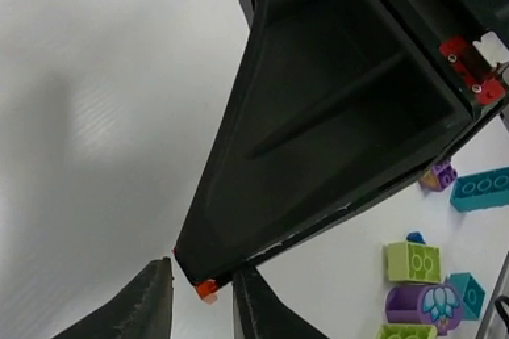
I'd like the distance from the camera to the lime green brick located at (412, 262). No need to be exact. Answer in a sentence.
The distance from the camera to the lime green brick located at (412, 262) comes out to 0.42 m.

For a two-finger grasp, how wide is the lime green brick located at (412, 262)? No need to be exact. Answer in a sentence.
The lime green brick located at (412, 262) is roughly 0.03 m across.

